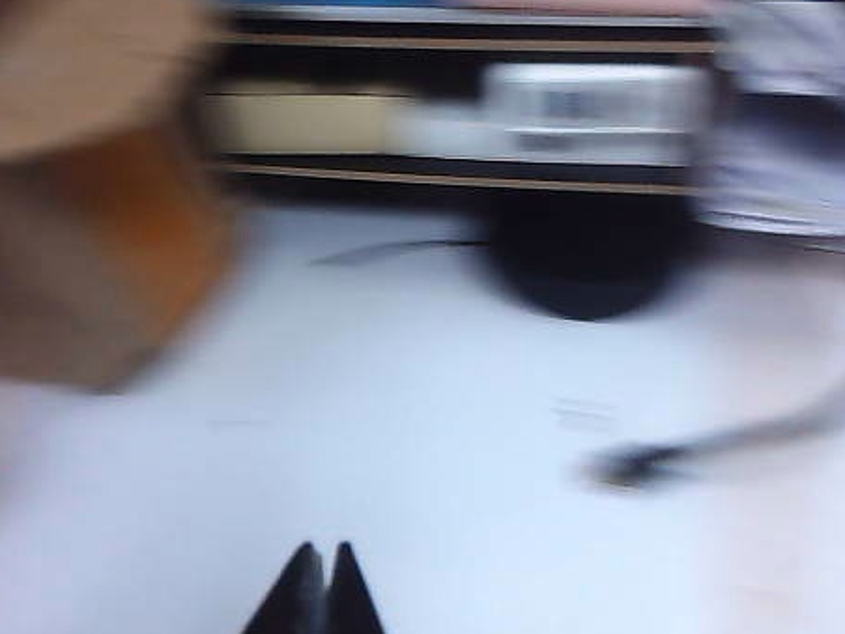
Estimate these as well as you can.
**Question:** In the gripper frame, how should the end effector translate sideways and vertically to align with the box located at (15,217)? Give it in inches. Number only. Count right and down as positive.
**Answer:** [-4.8, 2.4]

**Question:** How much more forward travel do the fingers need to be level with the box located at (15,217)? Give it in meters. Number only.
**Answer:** 0.171

